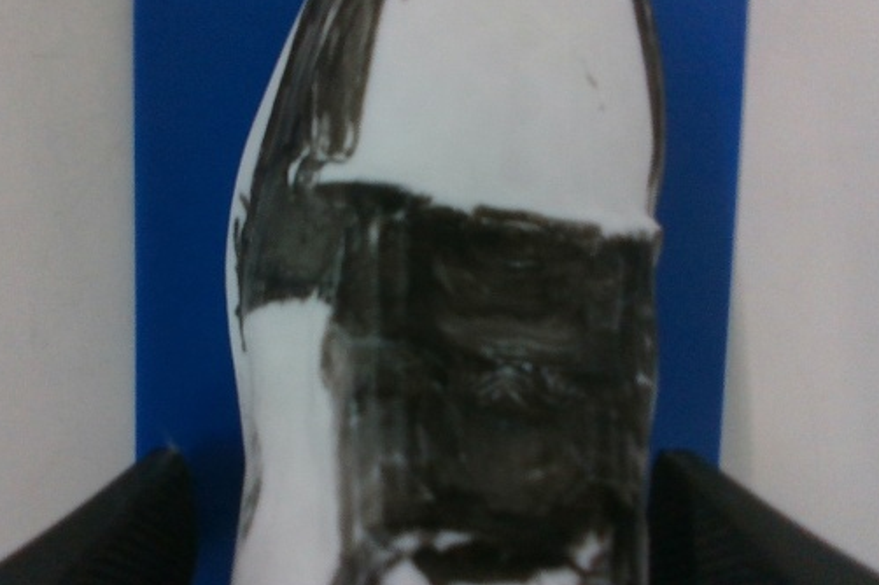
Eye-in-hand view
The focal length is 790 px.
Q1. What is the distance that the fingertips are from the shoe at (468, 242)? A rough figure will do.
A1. Approx. 0.05 metres

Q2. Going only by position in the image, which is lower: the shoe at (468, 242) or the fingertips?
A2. The fingertips

